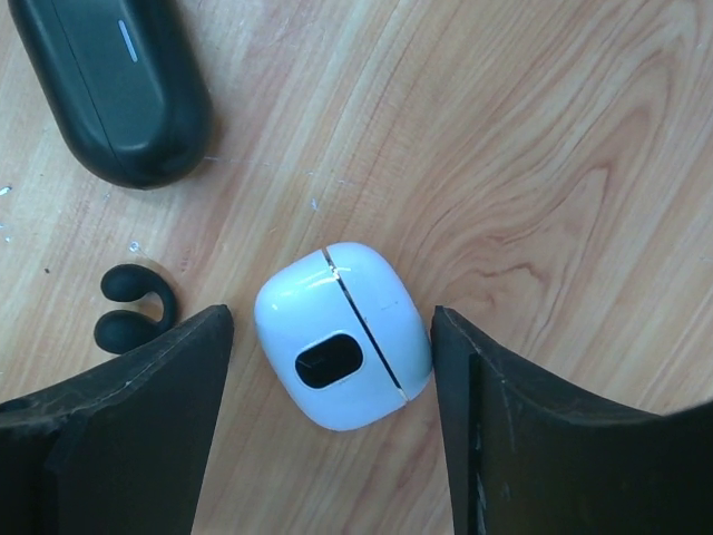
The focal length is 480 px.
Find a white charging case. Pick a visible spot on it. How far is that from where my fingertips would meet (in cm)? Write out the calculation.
Where the fingertips would meet: at (324, 323), depth ~ 14.9 cm
White charging case: at (340, 326), depth ~ 13.0 cm
Forward = object depth - fingertip depth = 13.0 - 14.9 = -1.9 cm
Right of the fingertips ~ 0.5 cm
Down from the fingertips ~ -0.1 cm
Straight-line distance = sqrt(forward**2 + right**2 + down**2) = sqrt((-1.9)**2 + 0.5**2 + (-0.1)**2) = 2.0 cm
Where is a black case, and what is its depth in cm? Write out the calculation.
Location: (107, 47)
Edge pixels: (50, 105), (193, 55)
Size in the image = sqrt((193 - 50)**2 + (105 - 55)**2) = 151 px
Physical size ~ 3.8 cm
Distance from the camera = focal length * physical size / size in the image = 480 * 3.8 / 151 = 12.1 cm
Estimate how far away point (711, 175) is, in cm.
15.7
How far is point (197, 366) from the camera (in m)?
0.117
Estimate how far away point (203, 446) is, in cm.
12.1
